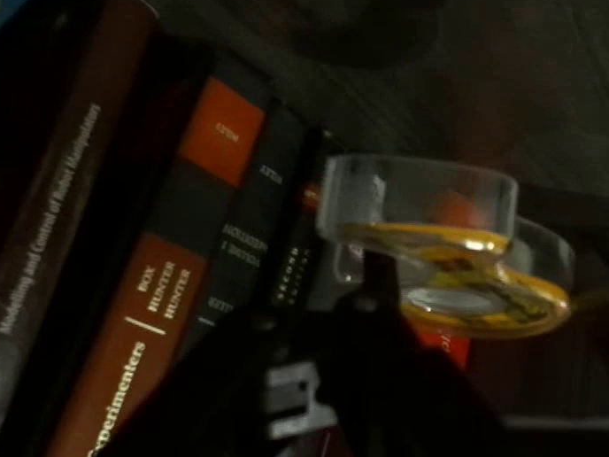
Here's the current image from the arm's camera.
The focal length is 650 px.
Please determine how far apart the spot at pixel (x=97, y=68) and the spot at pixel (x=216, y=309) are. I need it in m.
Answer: approx 0.105 m
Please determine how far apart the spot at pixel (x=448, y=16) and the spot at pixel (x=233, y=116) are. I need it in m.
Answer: approx 0.104 m
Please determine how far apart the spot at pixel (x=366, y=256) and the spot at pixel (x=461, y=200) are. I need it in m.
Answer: approx 0.027 m
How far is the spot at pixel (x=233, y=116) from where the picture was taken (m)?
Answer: 0.275 m or so.
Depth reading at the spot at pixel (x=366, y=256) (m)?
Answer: Its depth is about 0.151 m.
